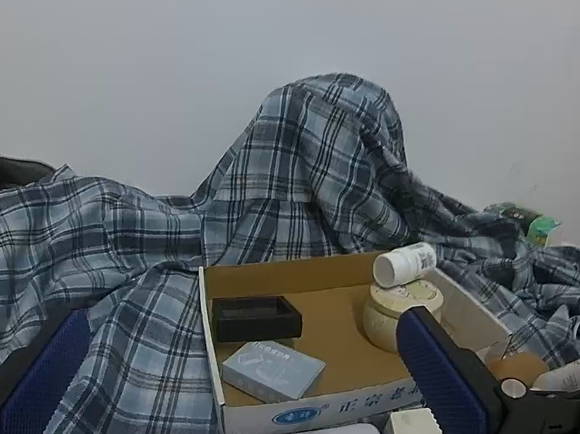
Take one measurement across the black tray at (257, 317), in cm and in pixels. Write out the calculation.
True span ≈ 7.0 cm
Edge pixels: (212, 322), (301, 315)
Span in pixels = √((301 − 212)² + (322 − 315)²) = 89 px
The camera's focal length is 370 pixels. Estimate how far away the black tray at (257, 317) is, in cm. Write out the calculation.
Distance = focal length × true span / span in pixels = 370 × 7.0 / 89 = 29.1 cm
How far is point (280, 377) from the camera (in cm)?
23.9
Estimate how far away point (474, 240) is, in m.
0.399
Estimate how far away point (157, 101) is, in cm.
51.3
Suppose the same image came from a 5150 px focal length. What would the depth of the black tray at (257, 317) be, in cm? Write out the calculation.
Distance = focal length × true span / span in pixels = 5150 × 7.0 / 89 = 405.1 cm
